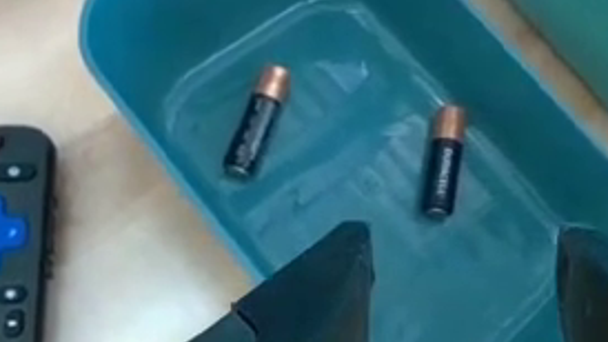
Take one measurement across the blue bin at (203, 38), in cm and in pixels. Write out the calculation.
Physical size ≈ 13.8 cm
Opposite edges: (247, 266), (511, 49)
Size in the image = √((511 - 247)² + (266 - 49)²) = 342 px
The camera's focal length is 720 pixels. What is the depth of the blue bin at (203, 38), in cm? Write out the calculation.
Depth = focal length × physical size / size in the image = 720 × 13.8 / 342 = 29.1 cm
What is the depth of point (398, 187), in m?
0.311
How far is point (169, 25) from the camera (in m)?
0.280
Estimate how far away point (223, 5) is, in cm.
29.7
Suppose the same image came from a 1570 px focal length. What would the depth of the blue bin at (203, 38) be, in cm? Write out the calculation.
Depth = focal length × physical size / size in the image = 1570 × 13.8 / 342 = 63.4 cm
